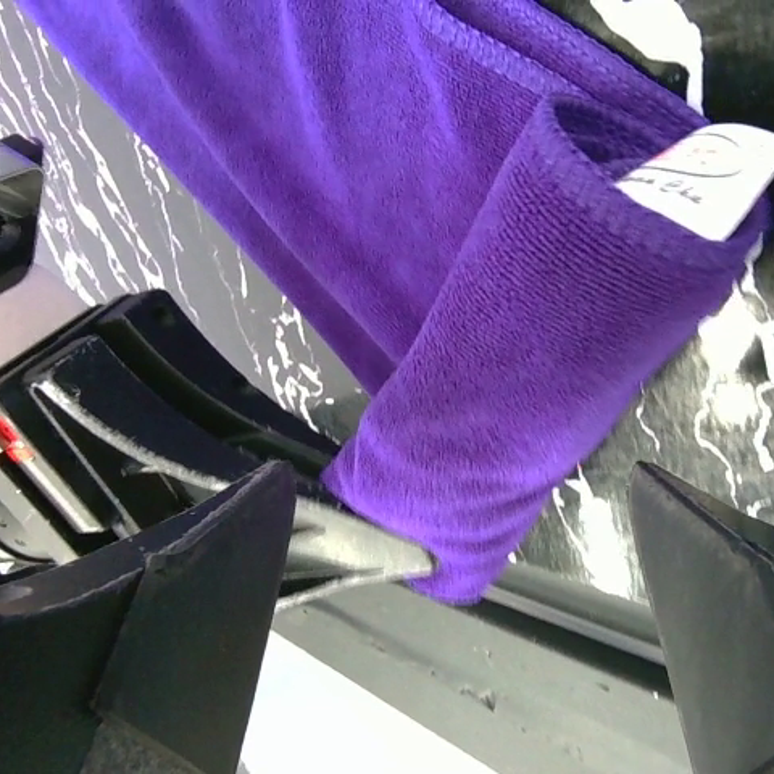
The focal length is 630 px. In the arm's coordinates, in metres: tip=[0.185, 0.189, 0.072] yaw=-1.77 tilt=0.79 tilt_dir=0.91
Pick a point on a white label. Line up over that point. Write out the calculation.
White label: at (703, 168)
Spot straight below the gripper: (475, 465)
Gap right in the image ~ 0.032 m
Gap up in the image ~ 0.069 m
Image right, in the arm's axes = (cos(yaw), sin(yaw)) = (cos(-1.77), sin(-1.77)) = (-0.198, -0.980)
Image up, in the arm's axes = (-sin(yaw), cos(yaw)) = (0.980, -0.198)
Move = gap right * image right + gap up * image up = 0.032 * (-0.198, -0.980) + 0.069 * (0.980, -0.198) = (0.061, -0.045) m
Target = tip + move = (0.185, 0.189) + (0.061, -0.045) = (0.246, 0.144) m
Length of the move = sqrt(0.061**2 + (-0.045)**2) = 0.076 m
Already lined up (within 0.02 m)? 0.076 >= 0.02, so no
